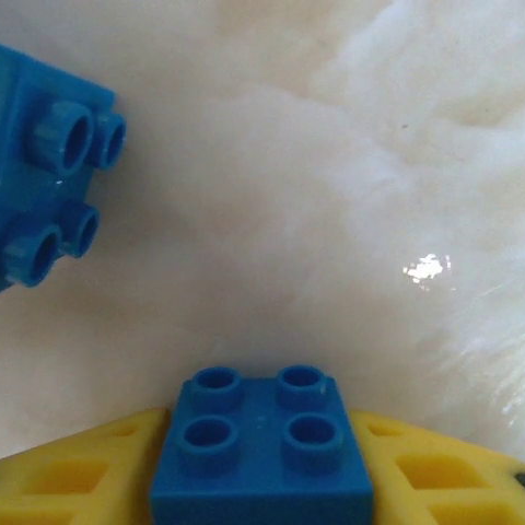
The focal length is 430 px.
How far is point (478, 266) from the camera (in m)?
0.083
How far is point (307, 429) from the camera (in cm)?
7.2
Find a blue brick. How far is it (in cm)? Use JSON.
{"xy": [260, 451], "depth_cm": 6.9}
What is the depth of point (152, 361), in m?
0.089
